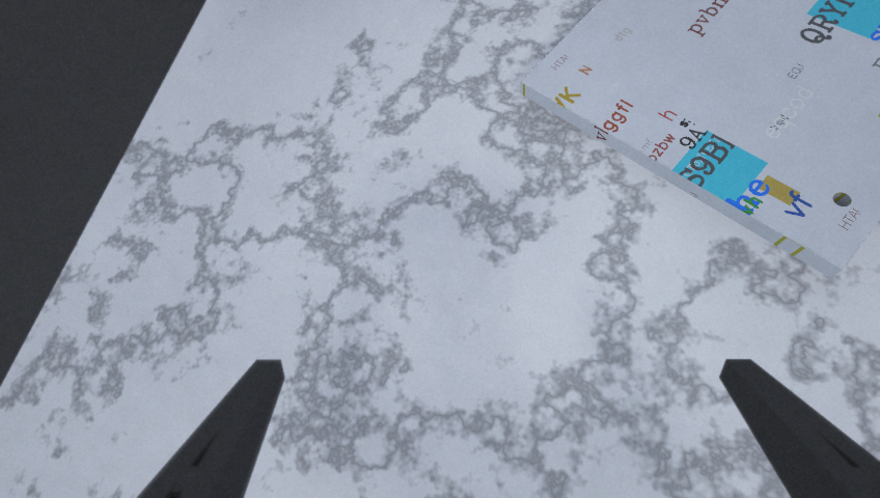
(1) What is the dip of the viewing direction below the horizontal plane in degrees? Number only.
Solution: 66
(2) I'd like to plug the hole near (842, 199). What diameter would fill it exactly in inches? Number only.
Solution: 0.2
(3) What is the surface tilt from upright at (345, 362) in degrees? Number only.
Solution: 90
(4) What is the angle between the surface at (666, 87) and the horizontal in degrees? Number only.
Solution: 0
